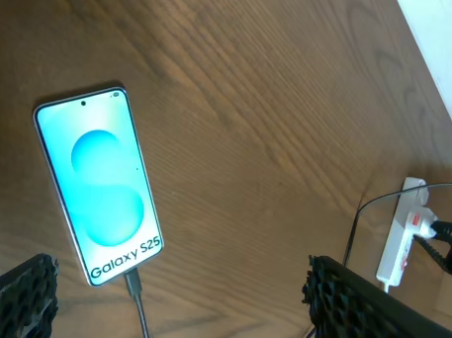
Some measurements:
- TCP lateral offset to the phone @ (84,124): 0.068 m left
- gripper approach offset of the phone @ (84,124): 0.146 m
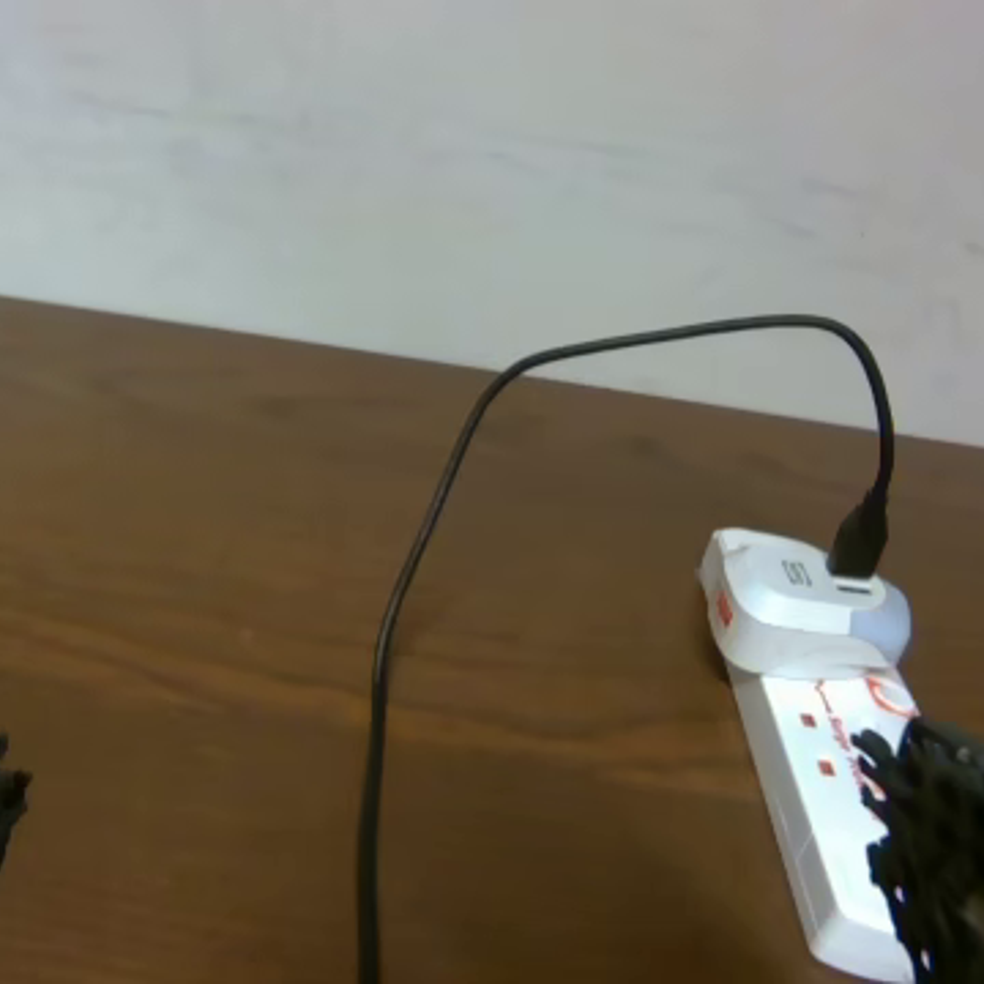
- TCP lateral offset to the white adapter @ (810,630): 0.139 m right
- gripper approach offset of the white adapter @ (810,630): 0.200 m
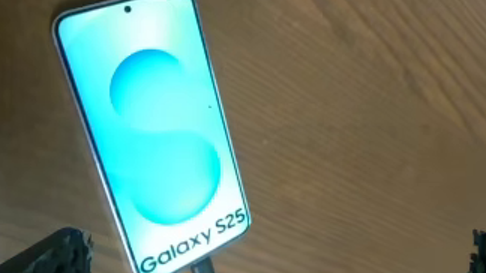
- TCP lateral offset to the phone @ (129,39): 0.070 m left
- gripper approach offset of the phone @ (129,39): 0.145 m
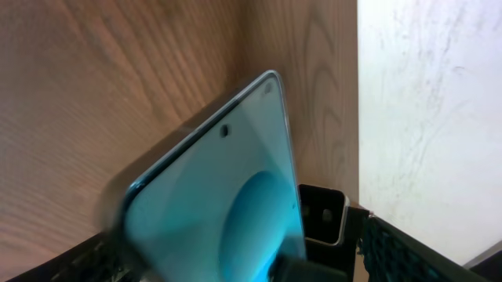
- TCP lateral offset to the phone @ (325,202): 0.056 m right
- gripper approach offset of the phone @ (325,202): 0.084 m
